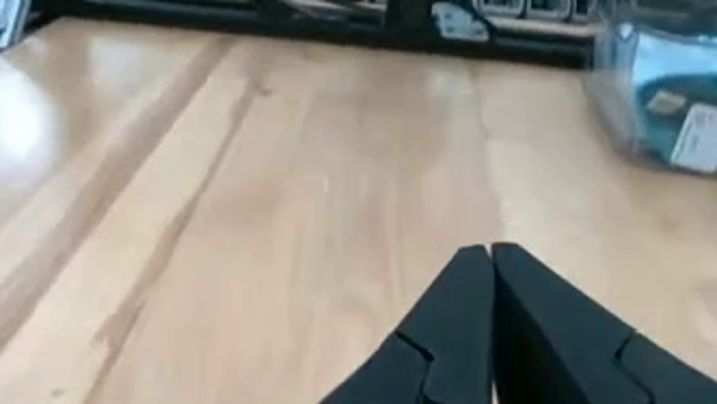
[request] Pixel <219, 314> is less than 30 in from camera, true?
[reply] Yes
[request] Pixel <579, 111> is less than 12 in from camera, true?
[reply] No
[request] Pixel <363, 346> is less than 8 in from camera, true?
[reply] No
[request] Pixel <201, 137> is less than 29 in from camera, true?
[reply] Yes
[request] Pixel <264, 342> is less than 20 in from camera, true?
[reply] Yes
[request] Pixel <55, 72> is less than 50 in from camera, true?
[reply] Yes
[request] Is pixel <705, 81> more distant from the camera than 10 in?
[reply] Yes
[request] Measure pixel <579, 111> to pixel <264, 342>, straight line. A rough figure will do.
[reply] 16 in
